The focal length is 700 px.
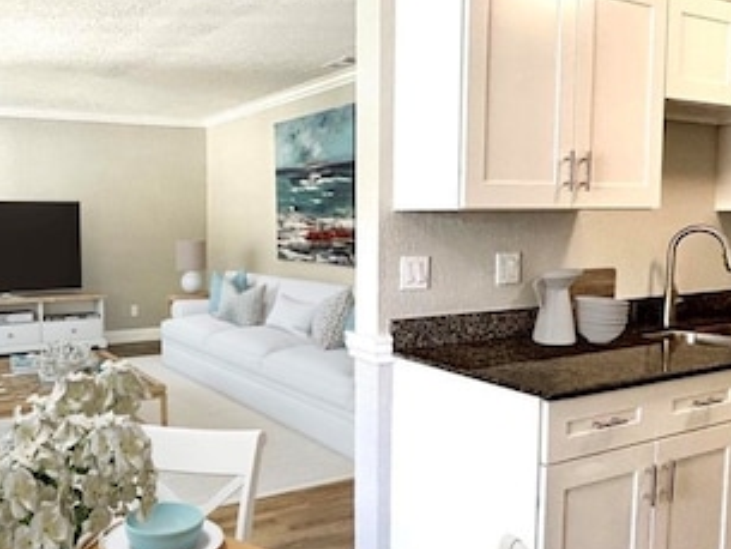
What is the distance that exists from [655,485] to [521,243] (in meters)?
0.98

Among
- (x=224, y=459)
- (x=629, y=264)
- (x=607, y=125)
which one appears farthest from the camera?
(x=629, y=264)

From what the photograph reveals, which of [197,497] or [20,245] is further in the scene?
[20,245]

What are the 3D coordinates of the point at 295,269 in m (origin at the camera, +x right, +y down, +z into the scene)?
(-0.69, -0.04, 6.63)

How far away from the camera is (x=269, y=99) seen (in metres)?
6.68

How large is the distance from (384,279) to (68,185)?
18.8 feet

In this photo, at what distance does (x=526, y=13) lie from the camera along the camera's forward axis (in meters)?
2.32

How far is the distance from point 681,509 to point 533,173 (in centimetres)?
116

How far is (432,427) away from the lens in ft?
7.81

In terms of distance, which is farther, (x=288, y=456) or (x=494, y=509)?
(x=288, y=456)

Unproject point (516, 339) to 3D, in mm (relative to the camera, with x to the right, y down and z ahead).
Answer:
(557, 248, 2789)

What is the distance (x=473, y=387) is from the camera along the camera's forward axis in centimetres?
222

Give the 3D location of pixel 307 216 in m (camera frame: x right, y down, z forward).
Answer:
(-0.56, -0.52, 6.37)

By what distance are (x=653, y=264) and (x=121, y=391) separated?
2792mm

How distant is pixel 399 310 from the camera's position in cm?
252

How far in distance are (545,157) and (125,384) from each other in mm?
1721

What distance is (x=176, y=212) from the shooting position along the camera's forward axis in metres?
7.86

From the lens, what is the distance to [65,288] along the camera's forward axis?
6.93 m

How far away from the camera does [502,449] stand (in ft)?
6.98

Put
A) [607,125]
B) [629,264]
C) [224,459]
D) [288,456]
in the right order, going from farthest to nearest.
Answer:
[288,456] → [629,264] → [607,125] → [224,459]

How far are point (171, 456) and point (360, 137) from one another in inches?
52.0

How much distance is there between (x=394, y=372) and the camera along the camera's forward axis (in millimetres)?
2530

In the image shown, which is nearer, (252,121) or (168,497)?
(168,497)
